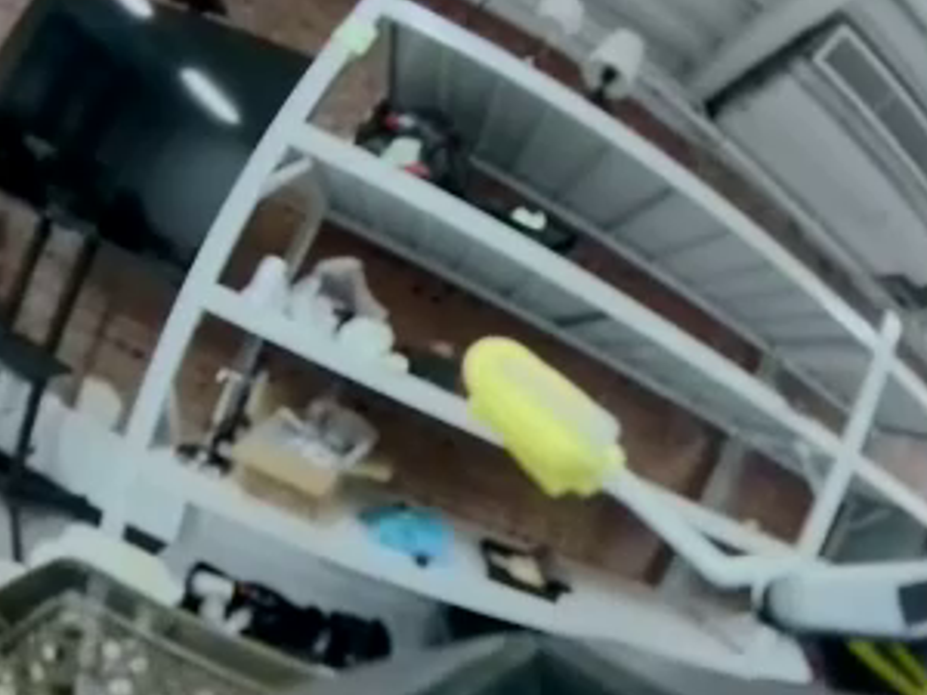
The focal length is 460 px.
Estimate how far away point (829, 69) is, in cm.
117.1
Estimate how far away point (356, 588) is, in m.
1.50
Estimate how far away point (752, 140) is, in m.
1.67
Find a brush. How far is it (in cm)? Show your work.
Pixel: (545, 418)
Edges: (465, 362), (742, 585)
Size in pixels = √((742 - 465)² + (585 - 362)²) = 356 px
True size ≈ 16.7 cm
Depth = focal length · true size / size in pixels = 460 · 16.7 / 356 = 21.6 cm
